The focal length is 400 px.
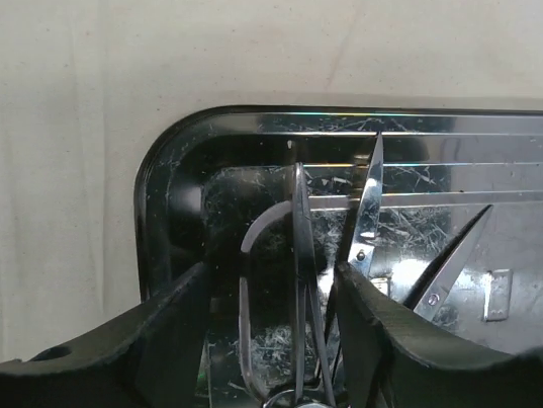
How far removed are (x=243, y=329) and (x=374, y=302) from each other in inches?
2.88

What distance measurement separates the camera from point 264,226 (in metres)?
0.152

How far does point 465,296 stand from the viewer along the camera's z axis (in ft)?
0.556

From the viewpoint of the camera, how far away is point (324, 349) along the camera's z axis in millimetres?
161

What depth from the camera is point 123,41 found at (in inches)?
5.42

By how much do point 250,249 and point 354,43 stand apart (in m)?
0.088

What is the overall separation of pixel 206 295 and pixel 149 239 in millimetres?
30

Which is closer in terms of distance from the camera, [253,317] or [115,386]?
[115,386]

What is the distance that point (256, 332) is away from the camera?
159 millimetres

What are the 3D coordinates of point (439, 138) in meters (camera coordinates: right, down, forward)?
(0.068, -0.027, 0.155)

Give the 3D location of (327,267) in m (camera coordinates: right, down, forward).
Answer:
(0.022, 0.026, 0.158)

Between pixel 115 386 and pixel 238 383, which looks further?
pixel 238 383

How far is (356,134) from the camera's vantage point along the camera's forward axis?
0.491 ft

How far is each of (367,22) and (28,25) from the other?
118 mm

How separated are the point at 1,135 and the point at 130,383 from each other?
10.8cm

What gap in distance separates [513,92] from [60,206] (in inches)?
7.24

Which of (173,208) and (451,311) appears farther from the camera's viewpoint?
(451,311)

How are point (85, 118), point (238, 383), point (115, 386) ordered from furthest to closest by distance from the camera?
1. point (238, 383)
2. point (85, 118)
3. point (115, 386)

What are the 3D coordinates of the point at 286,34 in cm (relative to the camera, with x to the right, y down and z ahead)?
(0.6, -6.2, 14.4)

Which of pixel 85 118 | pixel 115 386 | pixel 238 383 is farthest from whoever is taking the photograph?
pixel 238 383

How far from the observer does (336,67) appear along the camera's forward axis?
0.487ft

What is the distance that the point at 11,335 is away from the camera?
148 millimetres

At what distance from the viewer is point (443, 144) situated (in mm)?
156
